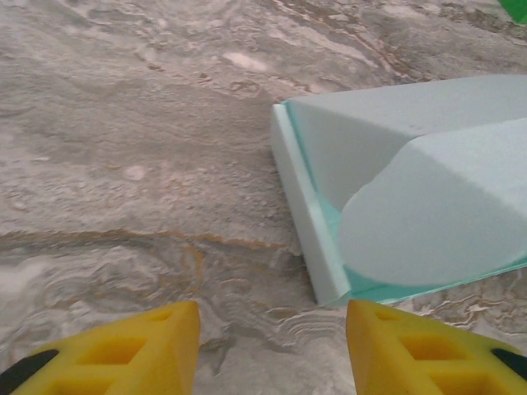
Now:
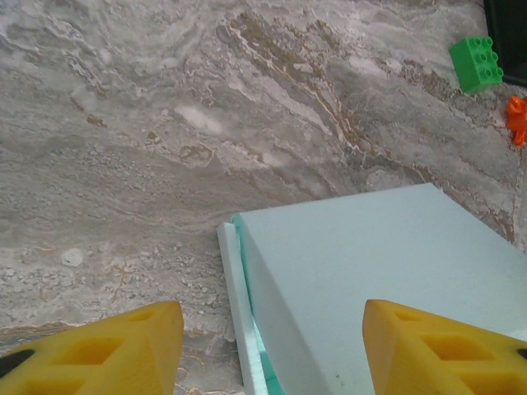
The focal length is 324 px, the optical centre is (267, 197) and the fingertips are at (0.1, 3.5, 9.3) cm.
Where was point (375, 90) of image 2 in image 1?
[417, 29]
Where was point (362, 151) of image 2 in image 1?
[413, 79]
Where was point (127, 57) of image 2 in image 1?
[180, 22]
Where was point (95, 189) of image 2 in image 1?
[155, 118]
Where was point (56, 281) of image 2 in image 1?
[120, 192]
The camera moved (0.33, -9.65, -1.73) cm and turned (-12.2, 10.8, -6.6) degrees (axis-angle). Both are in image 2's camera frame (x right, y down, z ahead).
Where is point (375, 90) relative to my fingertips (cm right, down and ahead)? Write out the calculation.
Same point in image 1: (417, 29)
Lens distortion: small
Corrected for the turn = (417, 29) rotated by (12.2, -10.8, 6.6) degrees = (386, -36)
Parallax in y = -36 − 90 = -126 px
Pixels from centre = -36 − 197 = -233 px
Depth = (focal length × move down − pixels from centre × move ahead) / parallax = (324 × (-9.65) − (-233) × (-1.73)) / (-126) = (-3126.6 − 403.09) / (-126) = -3529.69 / (-126) = 28.0 cm
Right of the camera ≈ 9.4 cm
Down from the camera ≈ -9.4 cm
From the fingertips = (right, down, depth) − fingertips = (9.4, -9.4, 28.0) − (0.1, 3.5, 9.3) = (9.3, -12.9, 18.7) cm
Is that point where the fingertips would close? no
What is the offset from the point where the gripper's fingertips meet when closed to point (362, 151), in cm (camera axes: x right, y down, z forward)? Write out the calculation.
Same point in image 1: (413, 79)
Lens distortion: small
Corrected for the turn = (413, 79) rotated by (12.2, -10.8, 6.6) degrees = (371, 21)
Parallax in y = 21 − 151 = -130 px
Pixels from centre = 21 − 197 = -176 px
Depth = (focal length × move down − pixels from centre × move ahead) / parallax = (324 × (-9.65) − (-176) × (-1.73)) / (-130) = (-3126.6 − 304.48) / (-130) = -3431.08 / (-130) = 26.4 cm
Right of the camera = (x − centre x) × depth / focal length = (362 − 267) × 26.4 / 324 = 7.7 cm
Down from the camera = (y − centre y) × depth / focal length = (151 − 197) × 26.4 / 324 = -3.7 cm
From the fingertips = (right, down, depth) − fingertips = (7.7, -3.7, 26.4) − (0.1, 3.5, 9.3) = (7.6, -7.2, 17.1) cm
Is that point where the fingertips would close? no
